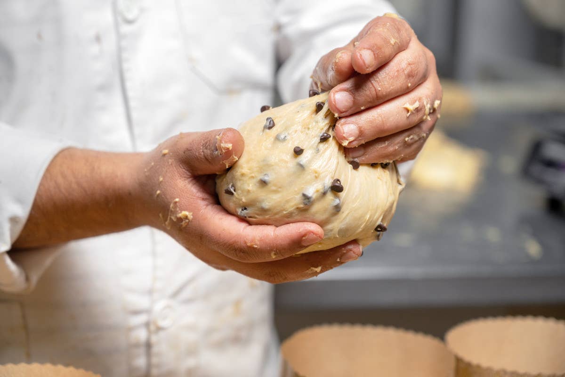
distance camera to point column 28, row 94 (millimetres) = 853
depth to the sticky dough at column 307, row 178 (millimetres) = 685
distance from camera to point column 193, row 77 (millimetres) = 927
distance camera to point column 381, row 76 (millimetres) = 681
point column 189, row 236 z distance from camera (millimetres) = 681
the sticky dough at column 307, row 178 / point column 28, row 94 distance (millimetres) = 340
